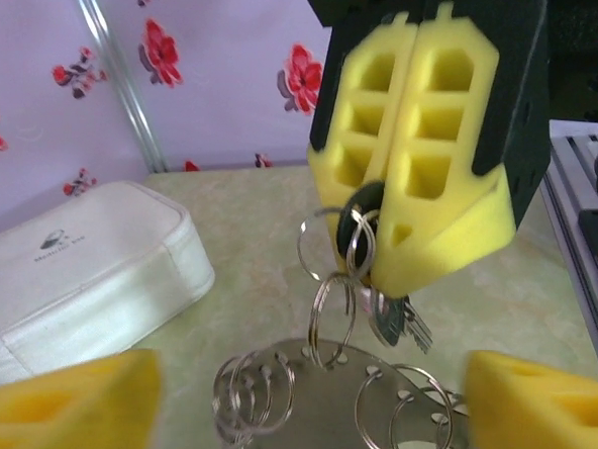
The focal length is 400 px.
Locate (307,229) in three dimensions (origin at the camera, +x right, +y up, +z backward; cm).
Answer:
(1.2, -0.6, -54.0)

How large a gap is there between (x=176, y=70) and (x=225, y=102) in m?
0.11

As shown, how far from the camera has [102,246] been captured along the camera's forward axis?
0.42 meters

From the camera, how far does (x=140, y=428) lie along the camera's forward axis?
0.08 m

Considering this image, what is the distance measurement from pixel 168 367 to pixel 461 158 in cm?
37.6

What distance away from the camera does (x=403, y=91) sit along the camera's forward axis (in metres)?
0.09

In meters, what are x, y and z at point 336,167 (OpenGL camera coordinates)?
(0.010, 0.015, -0.105)

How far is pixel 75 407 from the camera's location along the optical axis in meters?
0.07

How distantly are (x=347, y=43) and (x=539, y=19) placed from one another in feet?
0.15

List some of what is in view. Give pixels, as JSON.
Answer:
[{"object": "keyring", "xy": [314, 328]}, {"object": "keys", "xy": [392, 321]}]

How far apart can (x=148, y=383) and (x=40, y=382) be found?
0.067 feet

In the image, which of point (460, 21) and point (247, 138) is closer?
point (460, 21)

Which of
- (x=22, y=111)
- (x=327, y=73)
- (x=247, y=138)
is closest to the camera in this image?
(x=327, y=73)

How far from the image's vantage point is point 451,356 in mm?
332

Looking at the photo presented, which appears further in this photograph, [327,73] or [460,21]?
[327,73]

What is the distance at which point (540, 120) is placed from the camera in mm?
95

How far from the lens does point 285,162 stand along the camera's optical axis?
789 millimetres

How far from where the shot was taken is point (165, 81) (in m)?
0.77
